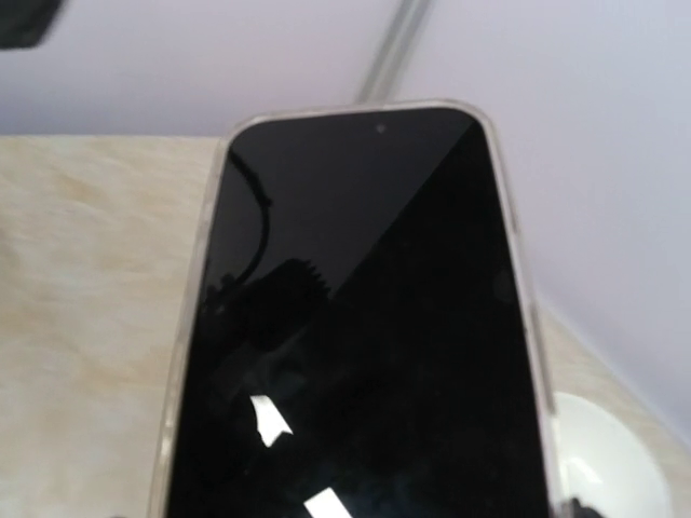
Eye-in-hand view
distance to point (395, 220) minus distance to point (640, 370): -16 inches
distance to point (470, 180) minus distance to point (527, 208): -19 inches
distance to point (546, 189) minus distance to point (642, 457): 10 inches
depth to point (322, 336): 4 inches
